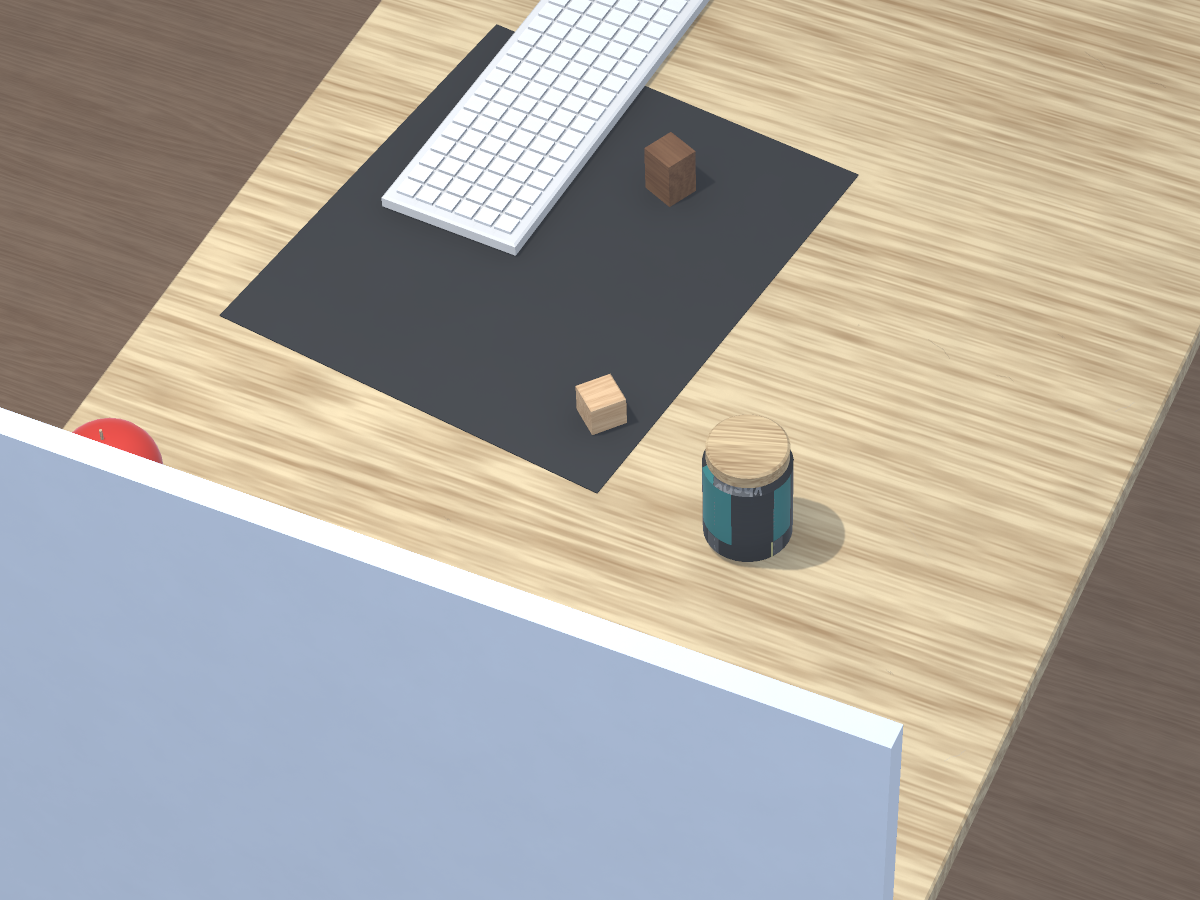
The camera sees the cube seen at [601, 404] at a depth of 2.71 metres.
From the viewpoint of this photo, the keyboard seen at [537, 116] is 2.95 metres away.
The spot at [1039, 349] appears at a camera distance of 2.78 metres.
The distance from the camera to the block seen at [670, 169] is 2.87 metres.
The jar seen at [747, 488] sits 2.58 metres from the camera.
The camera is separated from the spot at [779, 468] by 2.57 metres.
